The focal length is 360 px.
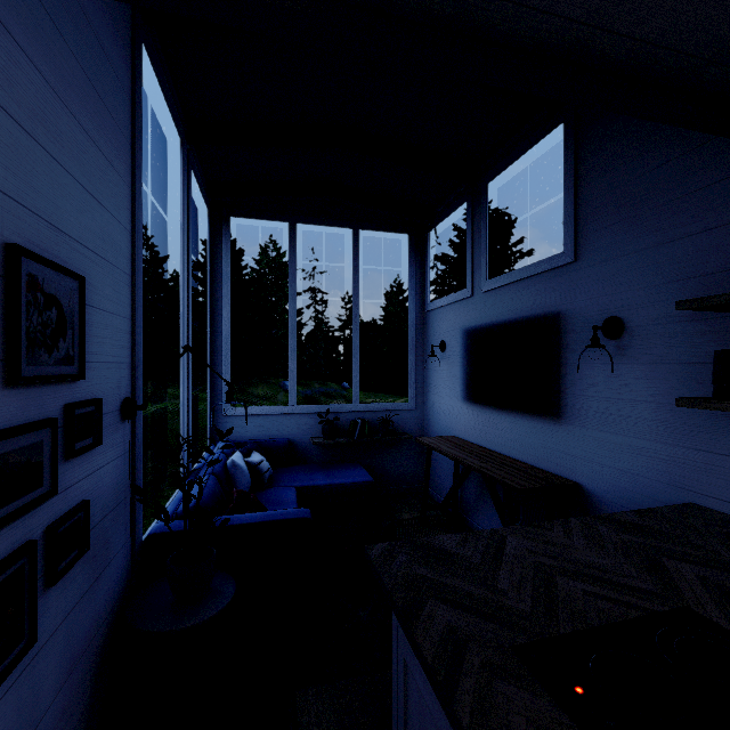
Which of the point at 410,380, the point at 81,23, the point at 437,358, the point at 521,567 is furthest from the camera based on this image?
the point at 410,380

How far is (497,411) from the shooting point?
11.4 ft

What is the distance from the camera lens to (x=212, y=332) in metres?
4.39

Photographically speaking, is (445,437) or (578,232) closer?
(578,232)

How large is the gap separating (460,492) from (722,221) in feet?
10.7

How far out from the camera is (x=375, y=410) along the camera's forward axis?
489 cm

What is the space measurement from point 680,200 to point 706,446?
129cm

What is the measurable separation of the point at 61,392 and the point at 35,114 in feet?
2.82

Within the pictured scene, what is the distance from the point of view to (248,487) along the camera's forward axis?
3312 mm

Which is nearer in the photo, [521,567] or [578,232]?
[521,567]

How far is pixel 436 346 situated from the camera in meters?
4.52

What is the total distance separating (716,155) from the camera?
5.84 ft

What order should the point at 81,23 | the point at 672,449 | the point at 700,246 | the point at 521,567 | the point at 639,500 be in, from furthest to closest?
1. the point at 639,500
2. the point at 672,449
3. the point at 700,246
4. the point at 81,23
5. the point at 521,567

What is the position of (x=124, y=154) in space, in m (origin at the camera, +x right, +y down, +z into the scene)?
(-1.17, -1.03, 1.78)

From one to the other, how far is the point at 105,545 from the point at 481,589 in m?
1.54

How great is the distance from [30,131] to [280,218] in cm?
369

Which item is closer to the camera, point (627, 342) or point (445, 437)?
point (627, 342)

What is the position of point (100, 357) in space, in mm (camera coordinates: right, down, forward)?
(-1104, -31, 1526)

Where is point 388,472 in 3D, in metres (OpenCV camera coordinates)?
(0.32, 1.47, 4.96)

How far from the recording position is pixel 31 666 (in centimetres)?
108

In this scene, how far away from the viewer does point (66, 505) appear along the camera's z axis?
1.27m

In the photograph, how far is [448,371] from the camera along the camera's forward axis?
4.41 meters

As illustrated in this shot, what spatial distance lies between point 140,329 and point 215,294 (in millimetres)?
2598
